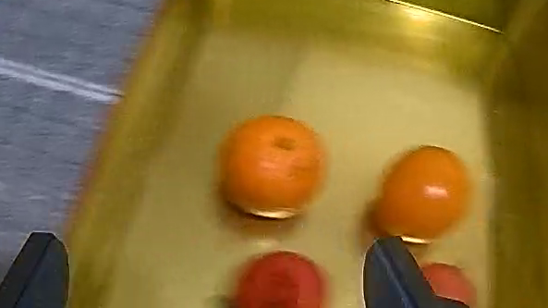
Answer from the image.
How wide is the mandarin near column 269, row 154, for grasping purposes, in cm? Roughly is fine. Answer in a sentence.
In reality, the mandarin near column 269, row 154 is 4 cm wide.
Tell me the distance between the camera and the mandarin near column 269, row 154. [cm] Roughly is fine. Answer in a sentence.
The distance between the lens and the mandarin near column 269, row 154 is 20 cm.
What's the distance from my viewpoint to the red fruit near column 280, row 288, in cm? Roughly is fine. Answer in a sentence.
The red fruit near column 280, row 288 has a depth from the camera of 17 cm.
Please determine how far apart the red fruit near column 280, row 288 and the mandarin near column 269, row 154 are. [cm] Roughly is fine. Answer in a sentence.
As the crow flies, the red fruit near column 280, row 288 to the mandarin near column 269, row 154 is 5 cm.
